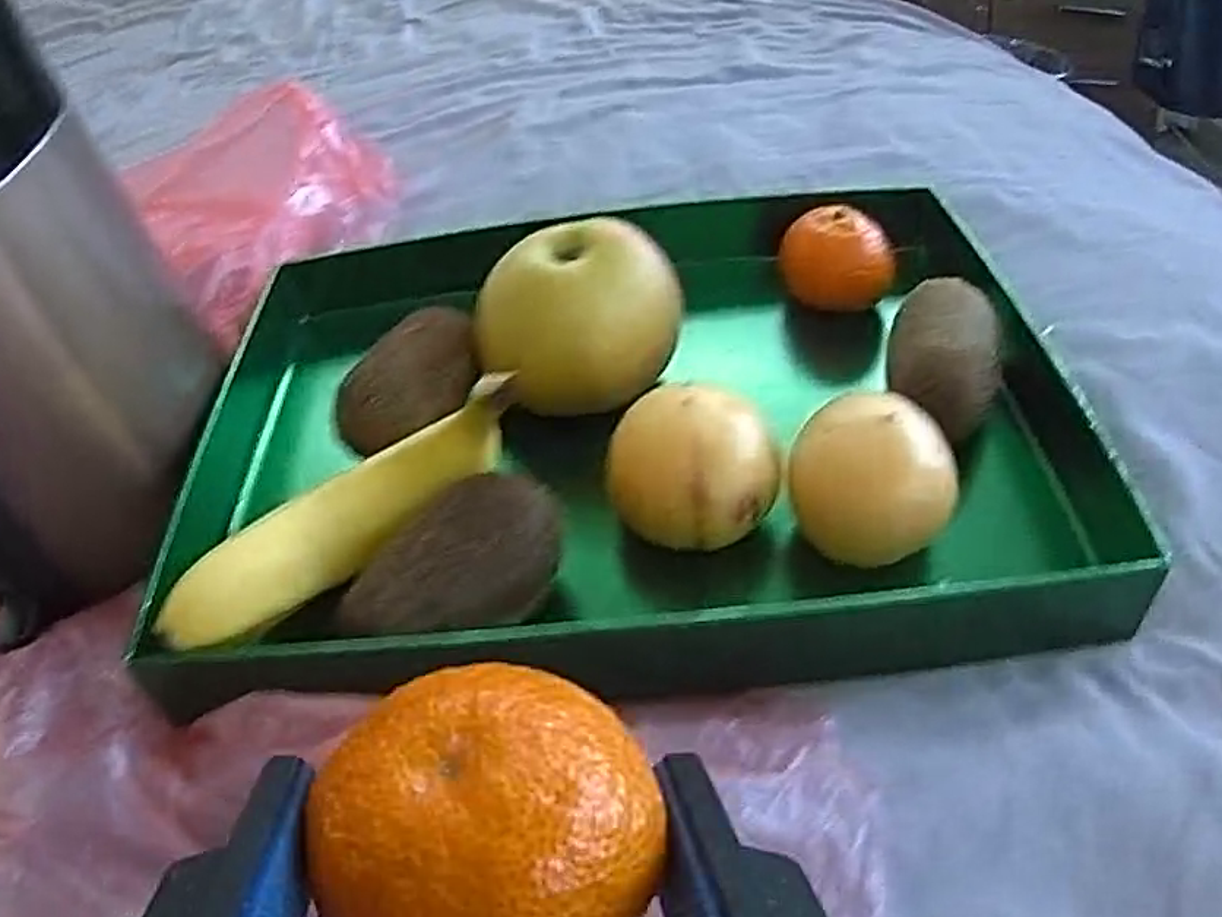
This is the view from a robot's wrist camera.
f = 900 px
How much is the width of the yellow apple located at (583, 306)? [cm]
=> 7.0 centimetres.
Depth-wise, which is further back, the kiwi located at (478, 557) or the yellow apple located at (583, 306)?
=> The yellow apple.
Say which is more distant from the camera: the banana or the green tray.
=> The banana.
